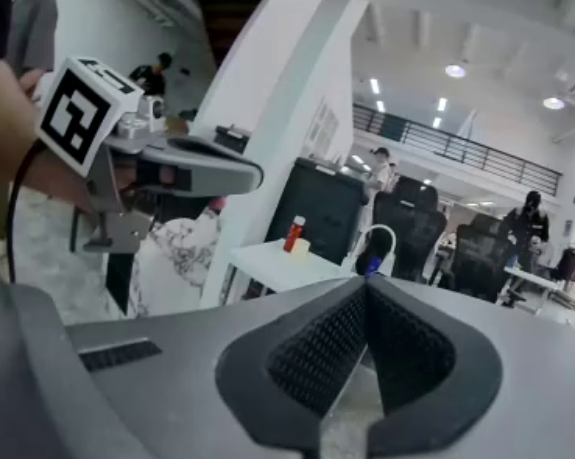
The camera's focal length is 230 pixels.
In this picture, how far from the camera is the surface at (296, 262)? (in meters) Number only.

1.34

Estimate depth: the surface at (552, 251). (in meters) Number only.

3.80

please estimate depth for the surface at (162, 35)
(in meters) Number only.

3.46

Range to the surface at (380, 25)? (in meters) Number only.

4.86

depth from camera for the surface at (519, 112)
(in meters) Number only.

4.11

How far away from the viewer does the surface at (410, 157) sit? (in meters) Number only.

6.06

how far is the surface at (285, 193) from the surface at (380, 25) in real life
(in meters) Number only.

7.04

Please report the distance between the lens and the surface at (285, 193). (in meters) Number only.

1.62

